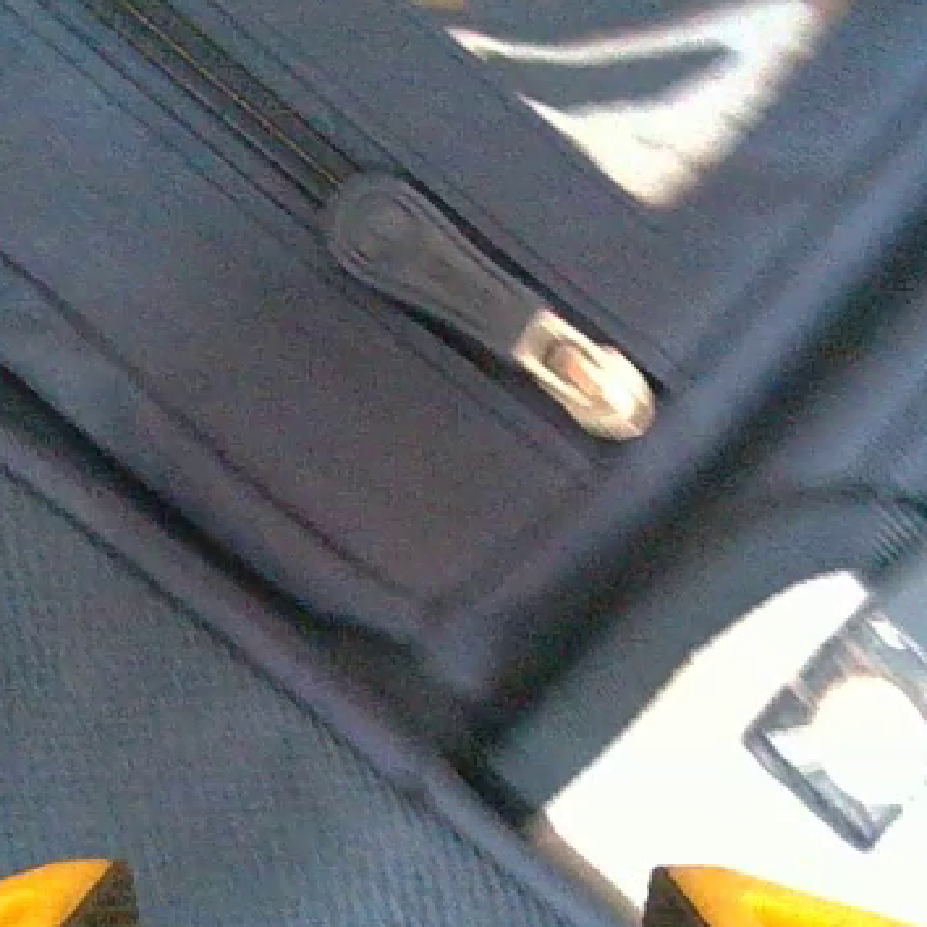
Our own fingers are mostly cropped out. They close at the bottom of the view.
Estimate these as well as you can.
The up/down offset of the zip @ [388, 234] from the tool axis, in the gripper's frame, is 4.9 centimeters up.
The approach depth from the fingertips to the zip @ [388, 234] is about 6.1 centimeters.
